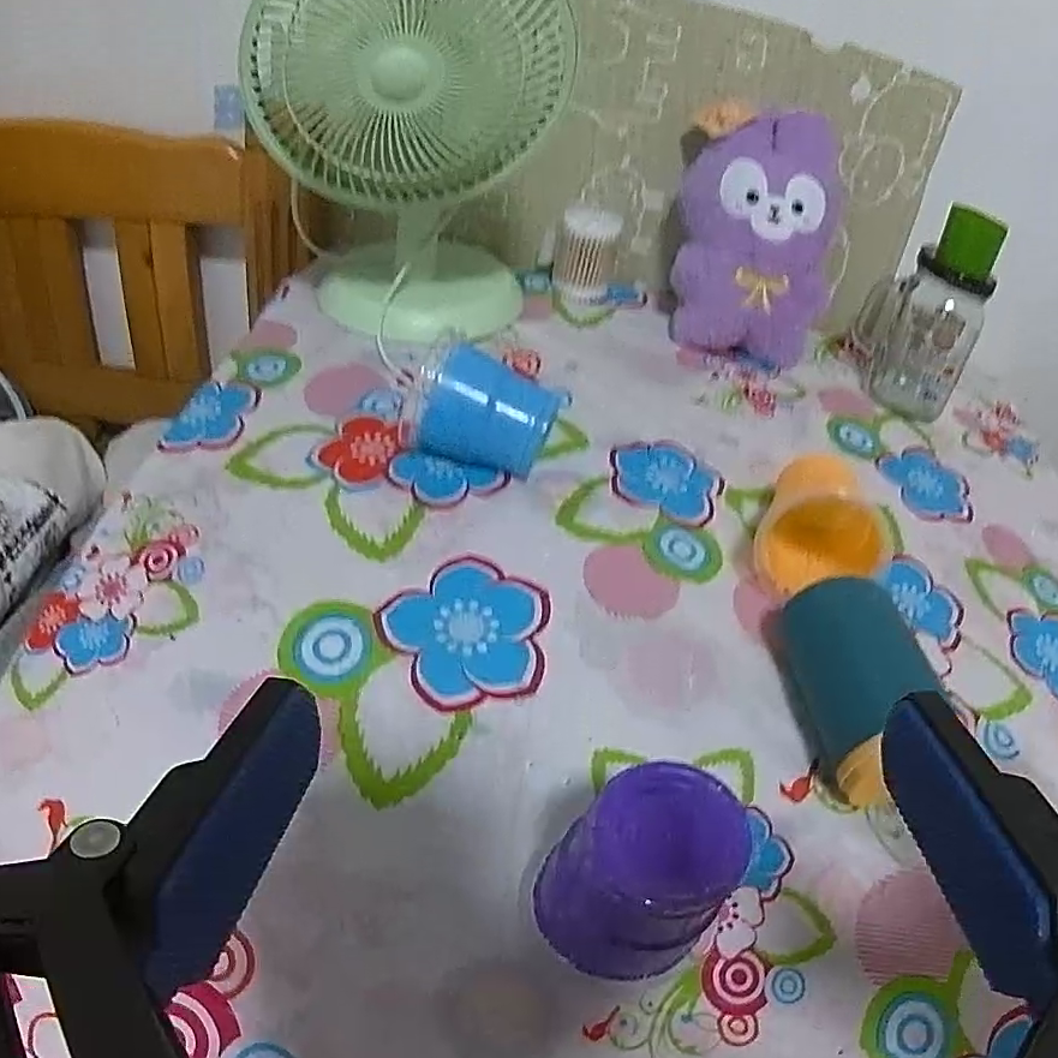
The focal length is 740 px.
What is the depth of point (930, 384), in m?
0.59
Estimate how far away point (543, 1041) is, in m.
0.21
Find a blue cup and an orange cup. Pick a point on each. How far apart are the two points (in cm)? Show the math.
Blue cup: pixel (488, 410), depth ≈ 42.0 cm
Orange cup: pixel (818, 536), depth ≈ 45.0 cm
Offset in the image plane ≈ 21.5 cm
Depth offset = 45.0 − 42.0 = 3.0 cm
Straight-line distance = √(offset in the image plane² + depth offset²) = √(21.5² + 3.0²) = 21.7 cm
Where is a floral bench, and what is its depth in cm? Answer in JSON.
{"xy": [470, 725], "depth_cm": 31.7}
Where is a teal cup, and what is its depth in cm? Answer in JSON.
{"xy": [842, 665], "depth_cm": 32.2}
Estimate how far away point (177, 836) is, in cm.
7.0
